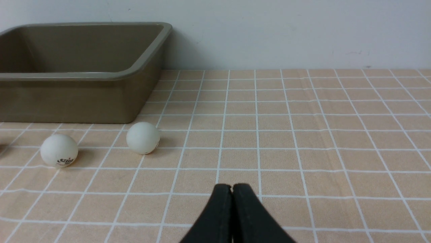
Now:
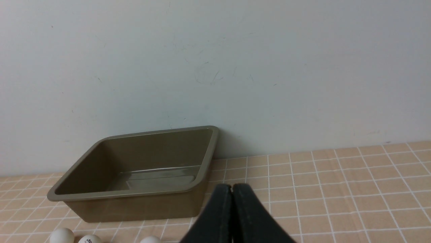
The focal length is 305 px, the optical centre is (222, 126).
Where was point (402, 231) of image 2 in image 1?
[380, 152]
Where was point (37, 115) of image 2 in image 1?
out of view
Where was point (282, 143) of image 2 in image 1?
[247, 57]
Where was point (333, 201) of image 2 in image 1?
[301, 118]
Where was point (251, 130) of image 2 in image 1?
[213, 35]
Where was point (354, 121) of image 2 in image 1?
[336, 36]
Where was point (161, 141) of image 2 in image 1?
[97, 36]
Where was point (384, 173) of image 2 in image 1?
[362, 95]
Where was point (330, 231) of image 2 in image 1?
[293, 148]
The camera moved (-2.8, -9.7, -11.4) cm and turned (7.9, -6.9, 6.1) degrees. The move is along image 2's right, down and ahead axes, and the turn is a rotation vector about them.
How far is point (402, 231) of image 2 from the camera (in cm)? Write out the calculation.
Match in image 1: (380, 152)
Lens distortion: small
With the camera's turn undone = (380, 152) rotated by (-7.9, 6.9, -6.1) degrees = (438, 178)
Disparity in y = 178 - 231 = -53 px
Pixels from centre = 178 - 126 = 52 px
Depth = (focal length · move down - pixels from centre · move ahead) / disparity = (305 · (-9.7) - 52 · (-11.4)) / (-53) = (-2958.5 - (-592.8)) / (-53) = -2365.7 / (-53) = 44.6 cm
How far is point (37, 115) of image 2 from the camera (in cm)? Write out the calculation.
Match in image 1: out of view, so can't triangulate
Depth by eye ≈ 75.8 cm
